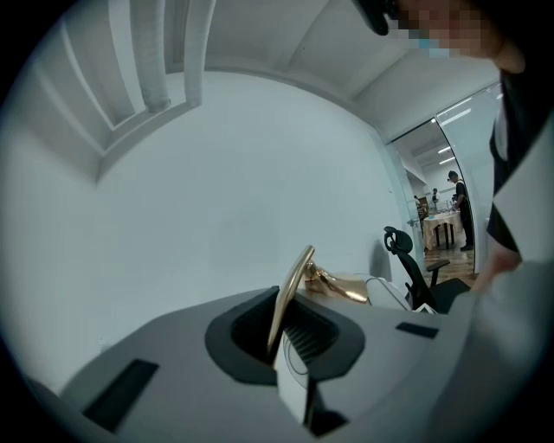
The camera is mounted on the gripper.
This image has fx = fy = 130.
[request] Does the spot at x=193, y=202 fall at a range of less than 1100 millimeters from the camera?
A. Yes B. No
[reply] A. Yes
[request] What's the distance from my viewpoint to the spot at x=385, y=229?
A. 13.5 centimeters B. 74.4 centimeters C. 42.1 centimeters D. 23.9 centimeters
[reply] B. 74.4 centimeters
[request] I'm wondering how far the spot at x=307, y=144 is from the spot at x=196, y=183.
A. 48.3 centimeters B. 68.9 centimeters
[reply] B. 68.9 centimeters
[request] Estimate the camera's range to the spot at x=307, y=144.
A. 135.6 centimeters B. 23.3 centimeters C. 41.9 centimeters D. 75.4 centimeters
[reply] D. 75.4 centimeters
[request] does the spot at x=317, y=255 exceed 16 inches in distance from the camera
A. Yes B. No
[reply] A. Yes
